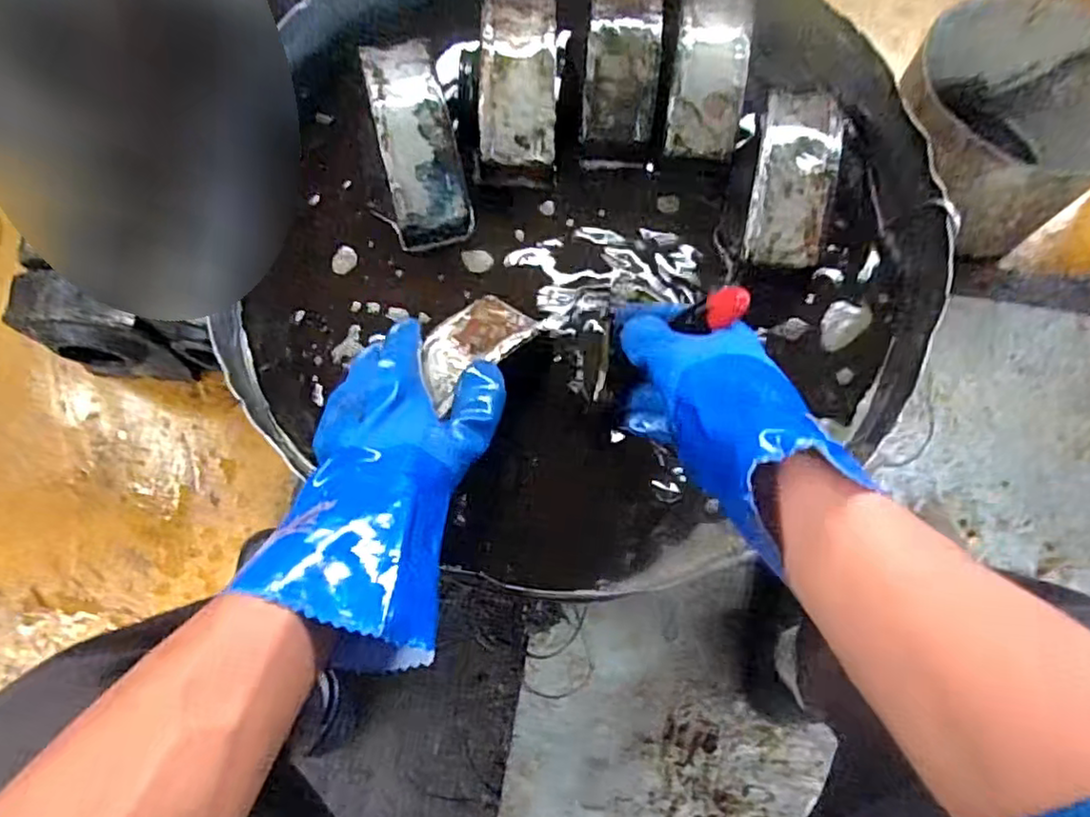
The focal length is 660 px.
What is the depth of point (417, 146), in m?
0.52
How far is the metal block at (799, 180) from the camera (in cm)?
51.8
